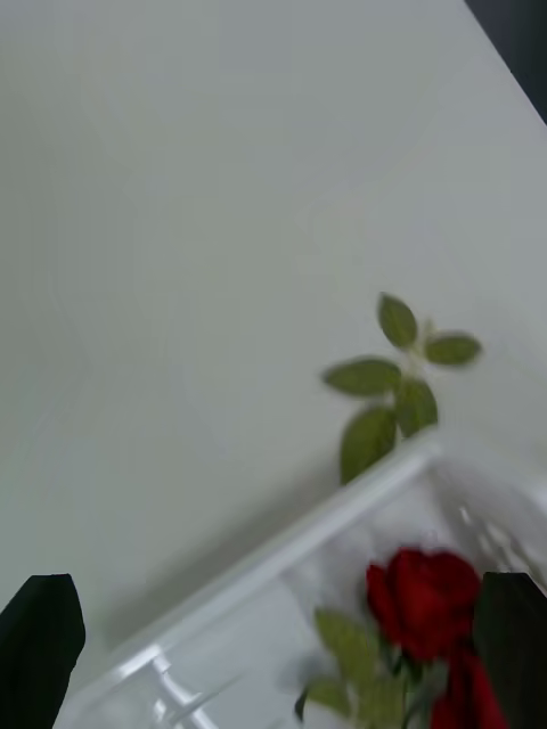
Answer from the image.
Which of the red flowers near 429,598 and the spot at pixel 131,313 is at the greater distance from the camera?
spot at pixel 131,313
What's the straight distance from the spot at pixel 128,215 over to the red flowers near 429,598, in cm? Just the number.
35.6
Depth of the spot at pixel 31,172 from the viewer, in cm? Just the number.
35.4
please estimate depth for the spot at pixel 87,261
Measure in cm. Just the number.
35.4
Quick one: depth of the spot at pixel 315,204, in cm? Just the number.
35.6
